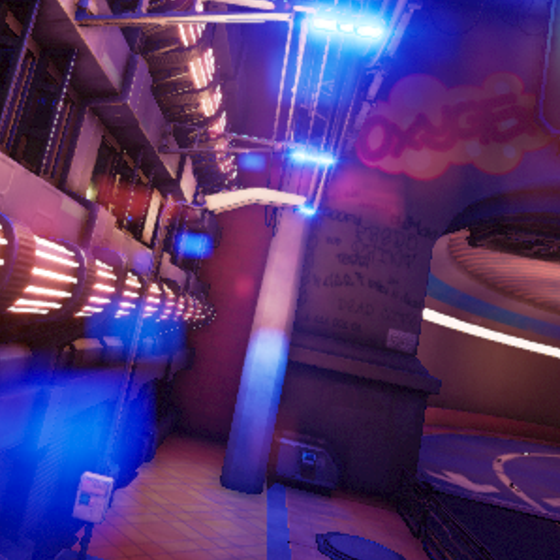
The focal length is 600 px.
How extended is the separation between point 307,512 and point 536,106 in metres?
15.5

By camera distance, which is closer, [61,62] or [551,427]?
[61,62]

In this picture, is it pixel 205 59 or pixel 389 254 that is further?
pixel 389 254

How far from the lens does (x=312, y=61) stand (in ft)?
43.0

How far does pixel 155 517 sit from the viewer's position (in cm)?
1334

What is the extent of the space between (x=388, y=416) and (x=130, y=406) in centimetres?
856

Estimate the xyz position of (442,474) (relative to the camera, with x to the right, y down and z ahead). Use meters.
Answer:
(6.99, 8.30, 28.78)

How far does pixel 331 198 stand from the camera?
70.9ft

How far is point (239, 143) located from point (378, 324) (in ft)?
29.1

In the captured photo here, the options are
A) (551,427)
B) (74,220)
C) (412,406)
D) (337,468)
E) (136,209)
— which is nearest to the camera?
(74,220)

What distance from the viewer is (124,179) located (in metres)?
11.4

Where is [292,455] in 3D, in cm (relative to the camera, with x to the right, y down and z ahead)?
(25, 502, 1875)

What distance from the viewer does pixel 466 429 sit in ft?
171

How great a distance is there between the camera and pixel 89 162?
859cm

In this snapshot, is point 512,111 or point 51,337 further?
point 512,111

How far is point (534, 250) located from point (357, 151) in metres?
14.3

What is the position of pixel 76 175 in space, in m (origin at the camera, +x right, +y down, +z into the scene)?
(-2.92, -1.50, 8.20)

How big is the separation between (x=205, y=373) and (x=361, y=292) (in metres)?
6.62

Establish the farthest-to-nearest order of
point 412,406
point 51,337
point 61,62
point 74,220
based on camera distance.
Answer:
1. point 412,406
2. point 51,337
3. point 74,220
4. point 61,62

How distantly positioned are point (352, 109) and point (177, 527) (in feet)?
32.1

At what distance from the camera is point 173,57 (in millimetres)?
9987

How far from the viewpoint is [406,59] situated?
2204 cm

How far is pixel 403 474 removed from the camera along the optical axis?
63.5ft
